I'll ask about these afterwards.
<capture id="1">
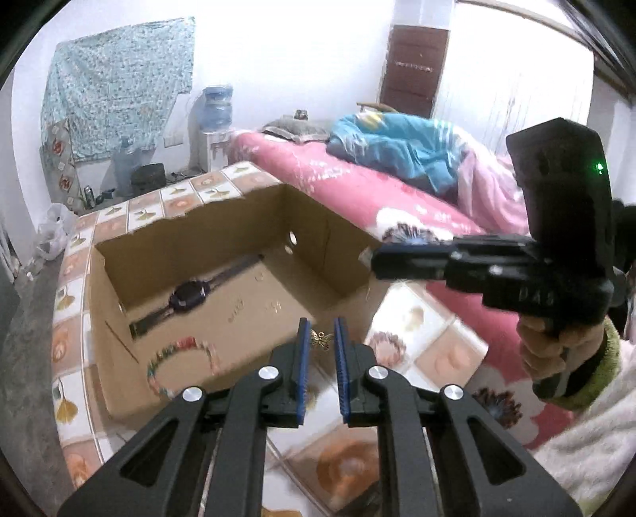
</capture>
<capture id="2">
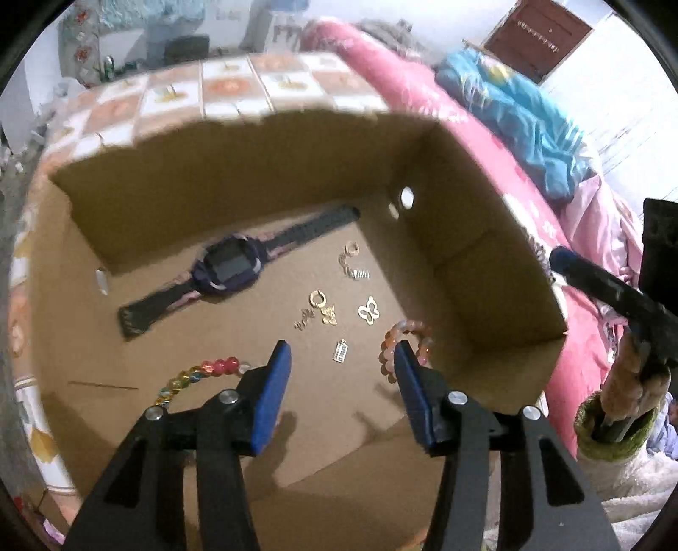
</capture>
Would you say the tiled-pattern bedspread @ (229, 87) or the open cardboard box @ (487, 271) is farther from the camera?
tiled-pattern bedspread
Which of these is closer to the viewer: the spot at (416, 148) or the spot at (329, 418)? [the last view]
spot at (329, 418)
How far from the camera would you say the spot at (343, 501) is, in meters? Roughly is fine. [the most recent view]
0.11
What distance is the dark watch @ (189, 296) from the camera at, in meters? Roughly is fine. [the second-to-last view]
0.29
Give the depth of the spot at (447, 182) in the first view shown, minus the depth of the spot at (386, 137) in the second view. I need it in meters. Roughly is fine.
0.43
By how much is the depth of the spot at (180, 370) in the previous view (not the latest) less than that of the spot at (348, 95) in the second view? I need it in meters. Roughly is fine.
0.11
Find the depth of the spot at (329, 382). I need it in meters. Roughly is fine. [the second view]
0.19
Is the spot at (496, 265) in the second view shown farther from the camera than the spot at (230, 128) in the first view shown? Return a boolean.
False
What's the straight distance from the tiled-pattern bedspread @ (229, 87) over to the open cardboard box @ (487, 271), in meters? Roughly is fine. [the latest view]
0.42
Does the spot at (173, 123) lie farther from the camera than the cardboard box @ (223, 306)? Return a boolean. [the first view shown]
True
